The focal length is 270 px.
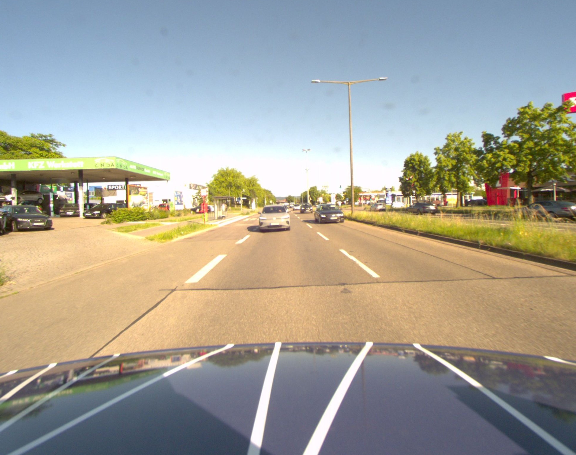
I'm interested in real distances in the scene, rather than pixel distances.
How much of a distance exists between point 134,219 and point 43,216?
806cm

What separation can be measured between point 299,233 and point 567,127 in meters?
29.9

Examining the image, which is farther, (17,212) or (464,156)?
(464,156)

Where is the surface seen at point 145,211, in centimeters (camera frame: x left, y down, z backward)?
(1456, -165, -2679)

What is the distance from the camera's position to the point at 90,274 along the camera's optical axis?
7.34m

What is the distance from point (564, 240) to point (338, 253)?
590 cm

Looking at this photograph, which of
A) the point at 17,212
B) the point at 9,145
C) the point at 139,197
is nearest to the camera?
the point at 17,212

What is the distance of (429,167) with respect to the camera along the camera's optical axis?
5052cm

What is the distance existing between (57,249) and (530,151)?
3845 centimetres

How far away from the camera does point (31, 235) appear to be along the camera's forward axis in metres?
15.3

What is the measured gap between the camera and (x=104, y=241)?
13071 millimetres

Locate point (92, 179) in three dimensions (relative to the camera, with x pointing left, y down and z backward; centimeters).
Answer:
(2518, -616, -3336)

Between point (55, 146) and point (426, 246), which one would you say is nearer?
point (426, 246)

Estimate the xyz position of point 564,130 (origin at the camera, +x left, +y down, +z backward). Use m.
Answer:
(-27.94, -9.86, -27.72)

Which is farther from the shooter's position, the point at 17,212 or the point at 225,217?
the point at 225,217

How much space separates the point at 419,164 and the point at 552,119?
78.9 feet

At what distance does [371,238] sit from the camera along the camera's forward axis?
1172 cm

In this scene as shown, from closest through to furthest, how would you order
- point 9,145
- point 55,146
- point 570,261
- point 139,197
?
point 570,261 → point 139,197 → point 9,145 → point 55,146

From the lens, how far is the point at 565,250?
21.1 ft

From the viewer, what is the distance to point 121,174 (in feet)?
98.4

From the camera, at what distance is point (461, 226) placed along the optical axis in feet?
35.0

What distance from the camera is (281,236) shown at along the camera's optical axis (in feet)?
47.1

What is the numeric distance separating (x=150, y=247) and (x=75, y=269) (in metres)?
4.06
